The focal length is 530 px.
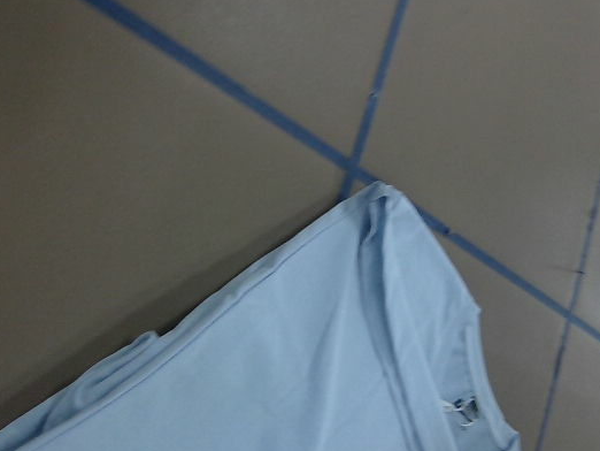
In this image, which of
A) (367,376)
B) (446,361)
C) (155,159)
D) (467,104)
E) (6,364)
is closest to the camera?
(6,364)

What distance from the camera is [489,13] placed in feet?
1.77

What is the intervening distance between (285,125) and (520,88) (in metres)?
0.34

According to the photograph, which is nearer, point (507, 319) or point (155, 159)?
point (155, 159)

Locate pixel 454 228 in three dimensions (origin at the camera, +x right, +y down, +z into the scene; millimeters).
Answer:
(146, 3, 503)

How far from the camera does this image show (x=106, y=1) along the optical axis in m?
0.29

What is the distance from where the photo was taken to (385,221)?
0.39m

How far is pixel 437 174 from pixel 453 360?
16.7cm

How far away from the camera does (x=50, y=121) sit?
0.28 metres

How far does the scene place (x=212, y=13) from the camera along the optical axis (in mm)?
335

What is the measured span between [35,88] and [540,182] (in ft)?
1.77

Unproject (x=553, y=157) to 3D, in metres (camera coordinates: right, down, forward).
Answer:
(0.302, -0.081, 0.635)

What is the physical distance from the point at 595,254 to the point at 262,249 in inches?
20.65

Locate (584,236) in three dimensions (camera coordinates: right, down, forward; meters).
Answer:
(0.362, 0.014, 0.676)

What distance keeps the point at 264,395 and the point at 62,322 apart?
0.425 feet

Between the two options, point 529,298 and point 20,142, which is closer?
point 20,142

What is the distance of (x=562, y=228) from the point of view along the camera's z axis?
0.65 meters

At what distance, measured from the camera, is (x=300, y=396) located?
35.2 cm

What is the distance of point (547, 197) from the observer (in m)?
0.63

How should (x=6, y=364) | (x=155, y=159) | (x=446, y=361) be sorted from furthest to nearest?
1. (x=446, y=361)
2. (x=155, y=159)
3. (x=6, y=364)

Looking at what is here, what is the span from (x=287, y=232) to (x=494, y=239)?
0.27 m

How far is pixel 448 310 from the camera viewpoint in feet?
1.48

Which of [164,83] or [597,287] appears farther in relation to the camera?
[597,287]
